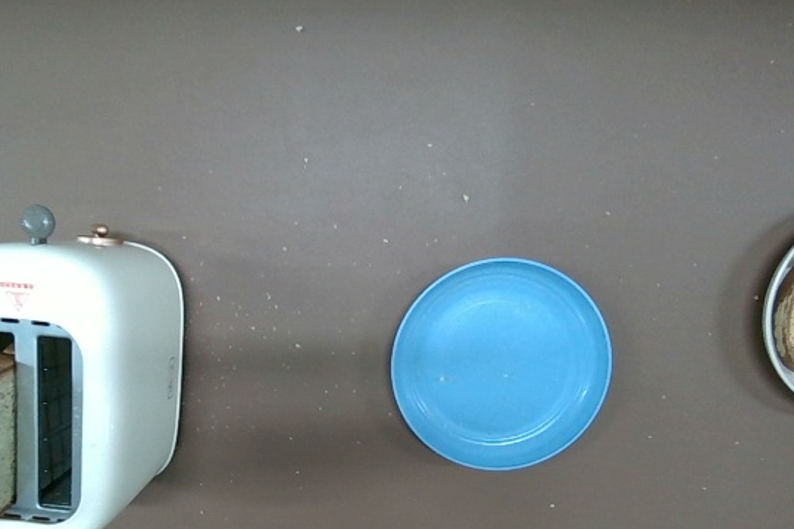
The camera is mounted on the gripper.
### If this photo were rotated 90 degrees counterclockwise, would the toaster end up nearer the top or bottom?
Bottom

### If the robot turned its wrist camera as little as possible so that the toaster ended up dead centre, would it turn left or right?
Left

